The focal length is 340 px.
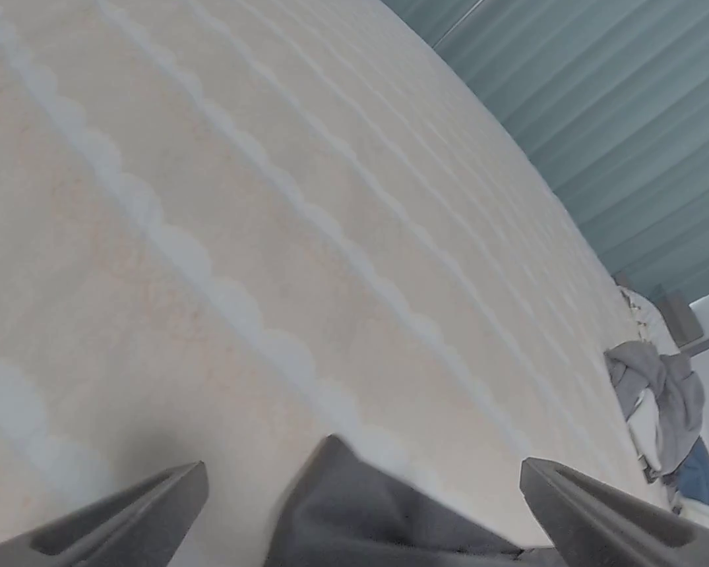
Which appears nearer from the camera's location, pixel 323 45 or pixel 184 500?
pixel 184 500

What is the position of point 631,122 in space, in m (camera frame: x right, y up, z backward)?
(1.095, 0.656, -1.061)

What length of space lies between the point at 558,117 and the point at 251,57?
1407 millimetres

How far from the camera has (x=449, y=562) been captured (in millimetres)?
112

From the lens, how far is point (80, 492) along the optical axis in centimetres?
6.6

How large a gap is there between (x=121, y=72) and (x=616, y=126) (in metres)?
1.596

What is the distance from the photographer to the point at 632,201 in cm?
121.8

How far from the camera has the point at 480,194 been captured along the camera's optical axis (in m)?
0.400

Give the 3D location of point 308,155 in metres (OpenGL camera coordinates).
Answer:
(-0.029, 0.080, -0.208)

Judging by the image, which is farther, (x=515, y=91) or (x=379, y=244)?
(x=515, y=91)

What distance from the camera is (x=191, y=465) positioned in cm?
8.4

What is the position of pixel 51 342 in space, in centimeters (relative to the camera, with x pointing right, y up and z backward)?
(-8.9, -1.6, -8.0)

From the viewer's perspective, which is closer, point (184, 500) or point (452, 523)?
point (184, 500)

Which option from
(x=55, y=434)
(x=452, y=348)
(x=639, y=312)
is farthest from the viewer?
(x=639, y=312)

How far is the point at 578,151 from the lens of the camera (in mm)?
1220

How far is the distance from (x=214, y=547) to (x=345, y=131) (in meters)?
0.266

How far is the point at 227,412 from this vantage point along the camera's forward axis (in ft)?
0.346

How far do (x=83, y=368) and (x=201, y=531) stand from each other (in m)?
0.059

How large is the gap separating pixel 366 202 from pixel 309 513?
0.590 ft

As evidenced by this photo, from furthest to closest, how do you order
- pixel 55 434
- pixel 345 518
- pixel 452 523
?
pixel 452 523 → pixel 345 518 → pixel 55 434

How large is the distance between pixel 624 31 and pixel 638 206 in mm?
725

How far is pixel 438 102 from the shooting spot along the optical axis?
0.541 m

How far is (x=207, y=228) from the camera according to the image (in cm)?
13.6
